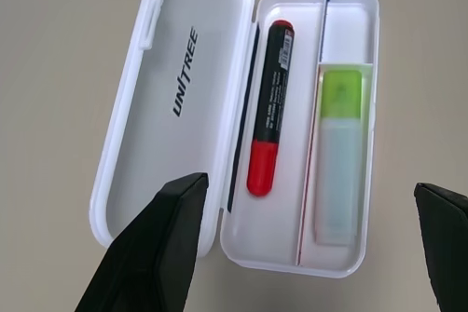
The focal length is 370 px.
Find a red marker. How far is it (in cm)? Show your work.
Pixel: (278, 55)
Edge pixels: (258, 106), (283, 109)
Size in the image = √((283 - 258)² + (109 - 106)²) = 25 px
Real size ≈ 1.7 cm
Distance from the camera = focal length · real size / size in the image = 370 · 1.7 / 25 = 25.2 cm
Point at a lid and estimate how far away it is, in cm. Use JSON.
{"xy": [170, 131], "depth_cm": 19.6}
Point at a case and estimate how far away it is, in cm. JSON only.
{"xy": [186, 101], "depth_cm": 20.9}
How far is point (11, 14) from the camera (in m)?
0.315
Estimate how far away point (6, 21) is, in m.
0.314
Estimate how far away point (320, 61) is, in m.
0.255
